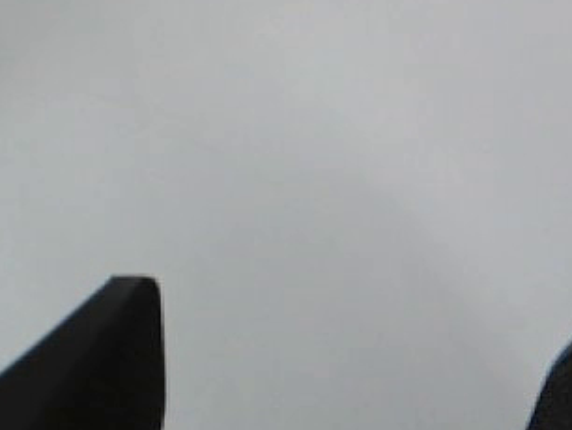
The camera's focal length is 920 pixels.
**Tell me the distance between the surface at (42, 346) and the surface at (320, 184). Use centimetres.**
30.3 centimetres

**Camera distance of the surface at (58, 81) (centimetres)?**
44.4 centimetres

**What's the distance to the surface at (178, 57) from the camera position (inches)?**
17.4 inches

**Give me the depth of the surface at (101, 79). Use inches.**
17.4 inches

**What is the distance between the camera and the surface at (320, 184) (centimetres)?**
40.1 centimetres

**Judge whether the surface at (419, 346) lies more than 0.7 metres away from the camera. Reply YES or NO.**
NO

